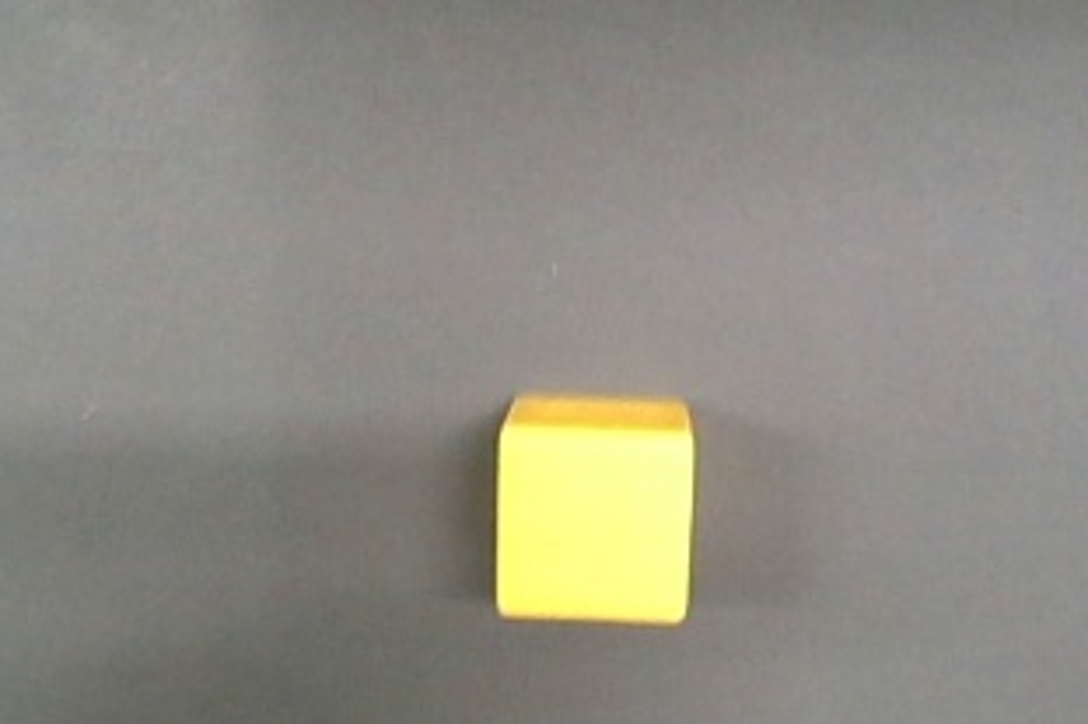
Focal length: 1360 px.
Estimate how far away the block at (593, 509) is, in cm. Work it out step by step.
Actual span ≈ 5.1 cm
Opposite edges: (493, 506), (693, 513)
Apparent span = √((693 - 493)² + (513 - 506)²) = 200 px
Distance = focal length × actual span / apparent span = 1360 × 5.1 / 200 = 34.7 cm
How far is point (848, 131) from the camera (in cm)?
38.3
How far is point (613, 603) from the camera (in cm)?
35.2
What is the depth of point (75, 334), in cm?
39.3
